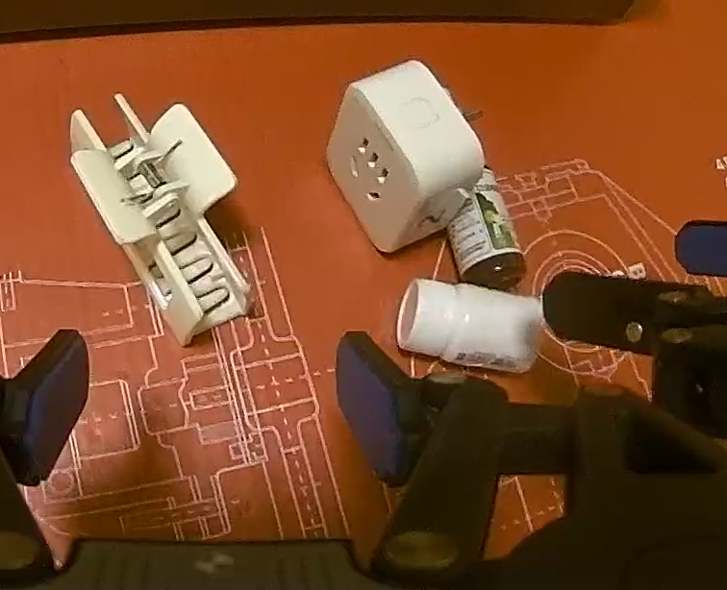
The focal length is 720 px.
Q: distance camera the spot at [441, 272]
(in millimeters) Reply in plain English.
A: From the viewpoint of this photo, the spot at [441, 272] is 273 mm away.
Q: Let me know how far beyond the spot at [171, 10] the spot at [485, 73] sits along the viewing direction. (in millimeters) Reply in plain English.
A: The spot at [485, 73] is farther from the camera than the spot at [171, 10] by 44 mm.
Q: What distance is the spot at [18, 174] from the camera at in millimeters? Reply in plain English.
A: The spot at [18, 174] sits 244 mm from the camera.
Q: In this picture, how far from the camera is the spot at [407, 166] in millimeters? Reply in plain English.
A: The camera depth at the spot at [407, 166] is 220 mm.
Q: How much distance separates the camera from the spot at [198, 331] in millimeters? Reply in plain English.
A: The camera is separated from the spot at [198, 331] by 233 mm.
